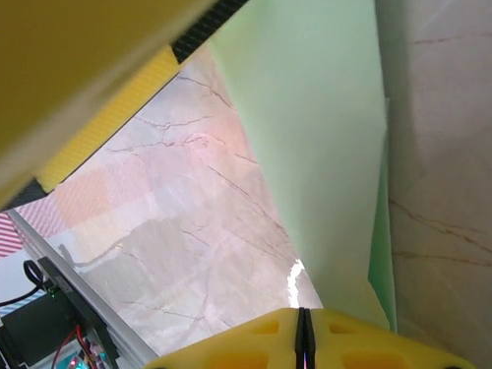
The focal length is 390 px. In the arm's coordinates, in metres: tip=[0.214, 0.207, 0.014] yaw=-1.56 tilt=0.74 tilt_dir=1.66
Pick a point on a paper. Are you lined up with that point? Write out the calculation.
Paper: at (296, 54)
Spot straight below the gripper: (325, 309)
Error right in the image: about -0.005 m
Error up in the image: about 0.062 m
Image right, in the arm's axes = (cos(yaw), sin(yaw)) = (cos(-1.56), sin(-1.56)) = (0.011, -1.000)
Image up, in the arm's axes = (-sin(yaw), cos(yaw)) = (1.000, 0.011)
Move = error right * image right + error up * image up = -0.005 * (0.011, -1.000) + 0.062 * (1.000, 0.011) = (0.062, 0.006) m
Goal = tip + move = (0.214, 0.207) + (0.062, 0.006) = (0.276, 0.213) m
Length of the move = sqrt(0.062^2 + 0.006^2) = 0.062 m
Lined up (within 0.02 m)? 0.062 >= 0.02, so no
